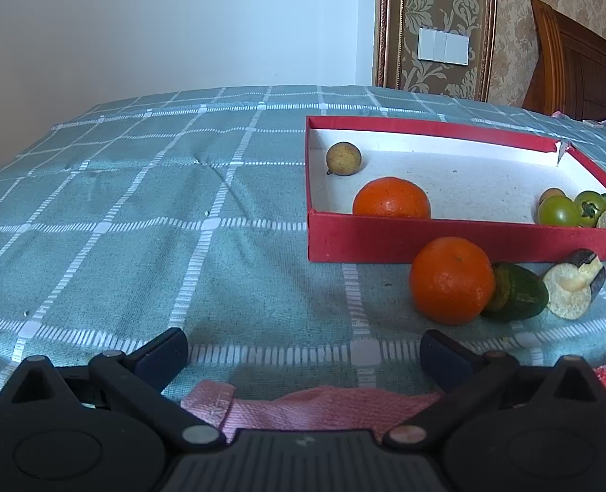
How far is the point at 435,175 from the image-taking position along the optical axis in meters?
0.30

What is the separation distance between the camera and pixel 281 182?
0.952ft

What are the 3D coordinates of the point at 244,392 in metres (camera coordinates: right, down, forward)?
(-0.024, 0.060, 0.135)

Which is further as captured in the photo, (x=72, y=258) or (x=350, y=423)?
(x=72, y=258)

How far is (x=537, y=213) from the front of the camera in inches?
9.39

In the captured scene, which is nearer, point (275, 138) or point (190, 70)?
point (275, 138)

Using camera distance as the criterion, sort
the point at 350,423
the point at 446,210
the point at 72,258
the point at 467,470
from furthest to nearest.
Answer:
the point at 446,210 → the point at 72,258 → the point at 350,423 → the point at 467,470

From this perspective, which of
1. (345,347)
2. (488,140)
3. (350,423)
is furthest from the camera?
(488,140)

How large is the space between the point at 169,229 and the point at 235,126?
0.758 ft

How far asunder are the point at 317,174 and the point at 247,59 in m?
0.66

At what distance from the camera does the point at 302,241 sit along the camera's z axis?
0.729 ft

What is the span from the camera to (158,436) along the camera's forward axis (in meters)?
0.06

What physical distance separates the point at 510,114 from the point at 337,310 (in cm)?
60.6

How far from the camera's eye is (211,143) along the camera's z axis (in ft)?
1.21

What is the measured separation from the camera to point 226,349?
0.503 ft

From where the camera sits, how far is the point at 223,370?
0.471 ft

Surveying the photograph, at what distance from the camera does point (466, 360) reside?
3.89 inches

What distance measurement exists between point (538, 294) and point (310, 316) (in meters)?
0.12

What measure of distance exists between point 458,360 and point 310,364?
66 mm

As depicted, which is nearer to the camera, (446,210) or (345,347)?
(345,347)

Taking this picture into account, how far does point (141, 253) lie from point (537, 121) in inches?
27.79

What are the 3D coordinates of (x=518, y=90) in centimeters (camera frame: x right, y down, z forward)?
(76.1, -55.1, 99.3)

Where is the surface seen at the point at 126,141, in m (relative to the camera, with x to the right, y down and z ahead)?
(-0.220, -0.130, 0.388)
